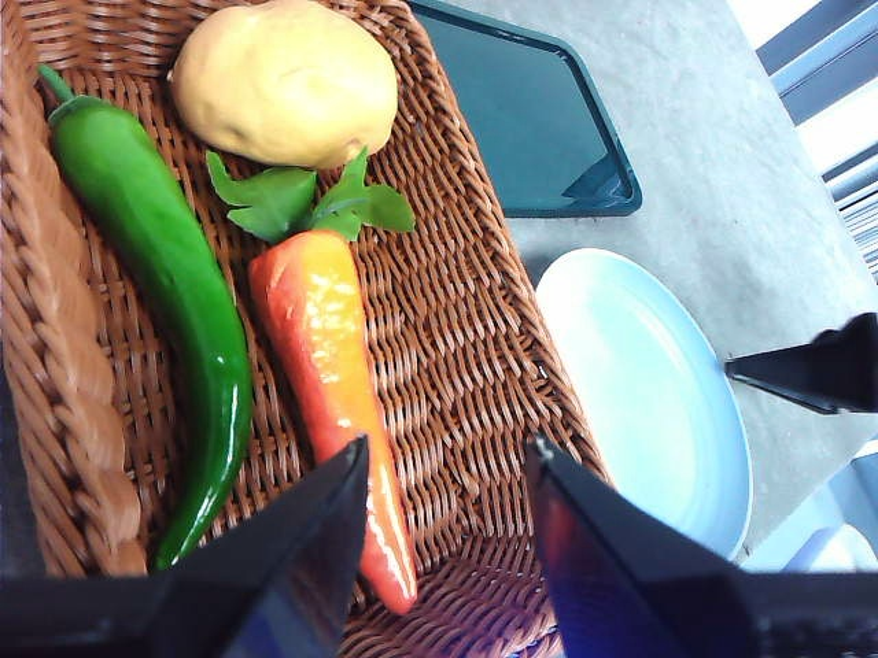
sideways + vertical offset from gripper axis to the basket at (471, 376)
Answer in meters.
0.010m to the right, 0.047m down
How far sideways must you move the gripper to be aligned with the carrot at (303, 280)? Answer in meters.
0.053m to the left
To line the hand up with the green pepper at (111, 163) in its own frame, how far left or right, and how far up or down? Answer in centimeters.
11.1cm to the left, 5.1cm up
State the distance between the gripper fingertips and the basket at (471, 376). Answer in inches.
~5.9in
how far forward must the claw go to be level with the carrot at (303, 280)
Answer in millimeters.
~102mm
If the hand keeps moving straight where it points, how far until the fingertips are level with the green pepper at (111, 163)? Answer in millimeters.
~98mm
